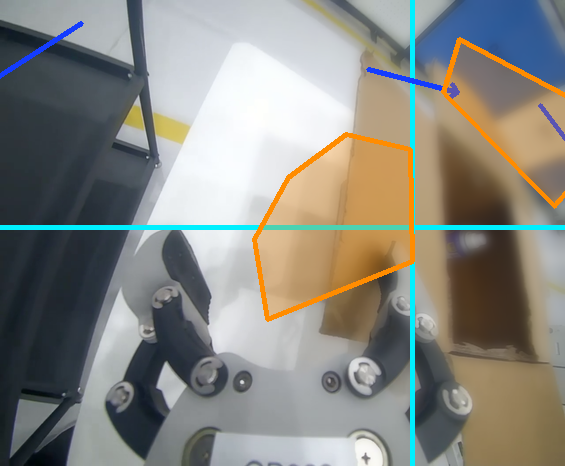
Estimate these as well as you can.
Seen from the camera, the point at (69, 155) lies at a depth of 35 cm.
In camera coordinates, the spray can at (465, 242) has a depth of 31 cm.
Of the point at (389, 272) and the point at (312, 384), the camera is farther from the point at (389, 272).
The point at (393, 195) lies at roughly 14 cm from the camera.
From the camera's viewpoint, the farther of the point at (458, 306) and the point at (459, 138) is the point at (458, 306).
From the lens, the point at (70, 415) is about 49 cm away.
